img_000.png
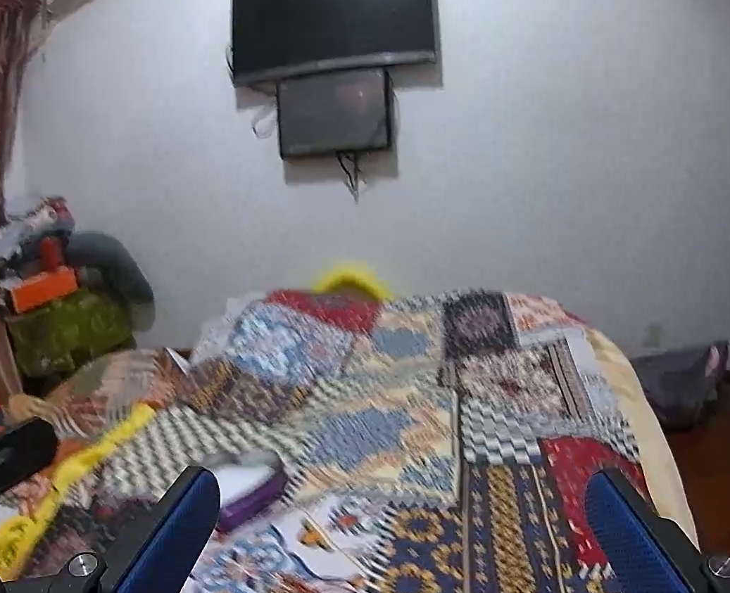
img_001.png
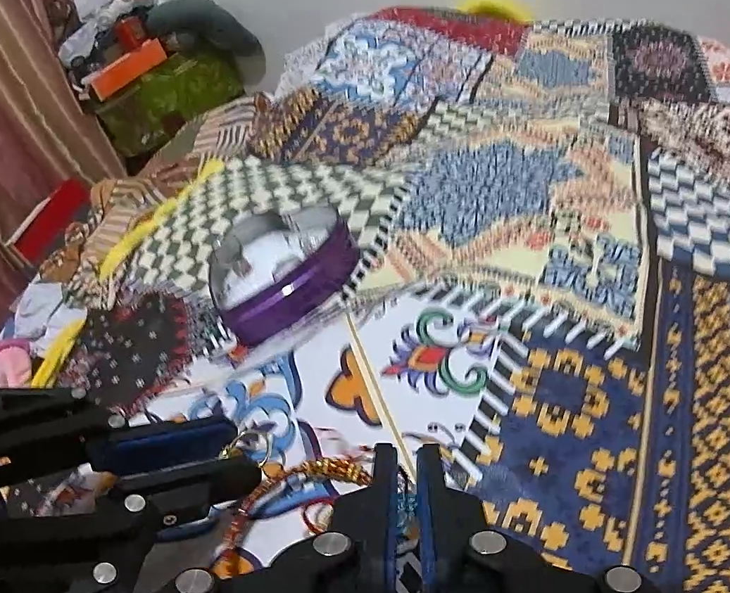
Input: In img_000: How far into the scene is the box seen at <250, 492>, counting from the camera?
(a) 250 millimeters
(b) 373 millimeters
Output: b
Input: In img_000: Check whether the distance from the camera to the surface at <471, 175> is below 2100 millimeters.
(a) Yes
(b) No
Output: a
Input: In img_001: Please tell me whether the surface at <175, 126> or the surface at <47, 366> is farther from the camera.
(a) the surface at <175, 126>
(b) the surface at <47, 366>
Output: a
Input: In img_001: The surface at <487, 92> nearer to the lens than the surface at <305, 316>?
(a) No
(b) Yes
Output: a
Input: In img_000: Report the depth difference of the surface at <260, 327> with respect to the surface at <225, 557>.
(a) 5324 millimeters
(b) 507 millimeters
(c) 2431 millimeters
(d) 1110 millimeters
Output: b
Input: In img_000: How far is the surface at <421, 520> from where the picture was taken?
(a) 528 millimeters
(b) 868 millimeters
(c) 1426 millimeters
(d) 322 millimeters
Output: d
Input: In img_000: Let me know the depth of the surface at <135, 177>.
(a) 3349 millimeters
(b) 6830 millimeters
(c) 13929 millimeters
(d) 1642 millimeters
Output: d
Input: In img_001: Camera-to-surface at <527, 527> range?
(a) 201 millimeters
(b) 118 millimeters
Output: b
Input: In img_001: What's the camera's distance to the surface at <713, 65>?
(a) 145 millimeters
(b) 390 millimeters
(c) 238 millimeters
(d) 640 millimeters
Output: b
